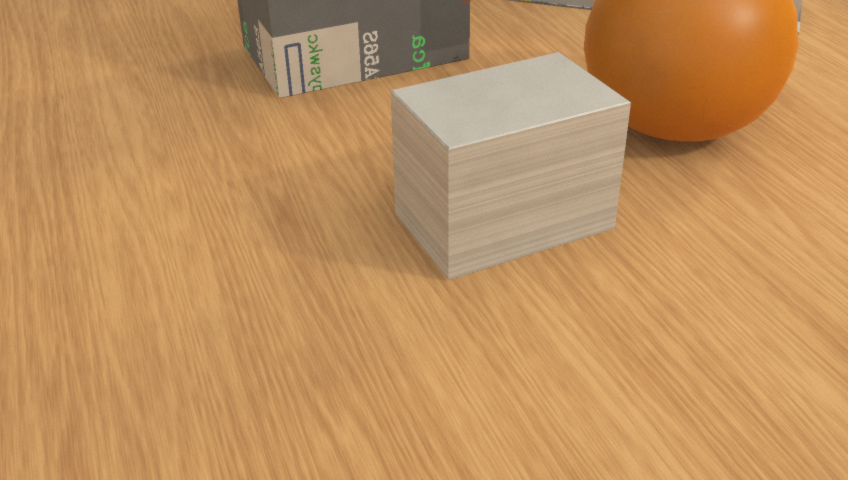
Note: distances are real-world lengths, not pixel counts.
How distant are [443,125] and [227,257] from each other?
0.304 ft

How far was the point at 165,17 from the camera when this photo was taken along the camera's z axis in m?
0.509

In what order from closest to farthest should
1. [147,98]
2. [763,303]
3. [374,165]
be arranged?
[763,303] < [374,165] < [147,98]

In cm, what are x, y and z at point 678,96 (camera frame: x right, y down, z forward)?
(9.5, -5.4, 35.1)

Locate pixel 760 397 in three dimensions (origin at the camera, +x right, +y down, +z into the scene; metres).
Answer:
(0.098, 0.046, 0.272)

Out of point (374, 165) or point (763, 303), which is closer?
point (763, 303)

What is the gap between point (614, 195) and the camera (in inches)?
13.05

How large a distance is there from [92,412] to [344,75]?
0.708 ft

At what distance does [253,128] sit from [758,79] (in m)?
0.207

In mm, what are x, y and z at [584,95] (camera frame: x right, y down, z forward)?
(54, -49, 315)

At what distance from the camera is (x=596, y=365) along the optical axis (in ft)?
0.931

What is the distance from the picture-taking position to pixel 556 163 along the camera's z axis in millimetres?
311

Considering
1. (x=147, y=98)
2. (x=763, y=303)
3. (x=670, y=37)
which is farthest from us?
(x=147, y=98)

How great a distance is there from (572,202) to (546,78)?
0.044 metres

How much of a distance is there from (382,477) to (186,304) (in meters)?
0.100

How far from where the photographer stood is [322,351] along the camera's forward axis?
0.291 m

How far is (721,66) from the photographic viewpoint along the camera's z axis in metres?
0.343

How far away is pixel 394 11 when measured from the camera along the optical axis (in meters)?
0.428

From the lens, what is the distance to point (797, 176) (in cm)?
36.8

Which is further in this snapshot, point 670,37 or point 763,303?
point 670,37

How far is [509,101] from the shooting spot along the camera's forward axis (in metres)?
0.312

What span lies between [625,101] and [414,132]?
7.1cm

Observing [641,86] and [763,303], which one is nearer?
[763,303]
